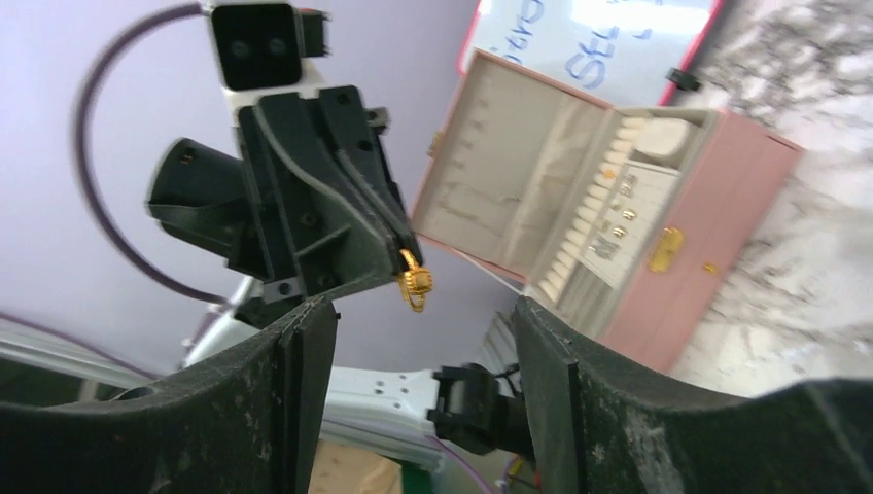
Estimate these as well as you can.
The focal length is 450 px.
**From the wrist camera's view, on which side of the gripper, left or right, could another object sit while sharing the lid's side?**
right

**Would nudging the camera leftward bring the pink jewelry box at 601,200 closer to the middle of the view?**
no

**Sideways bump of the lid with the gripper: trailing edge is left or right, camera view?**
left

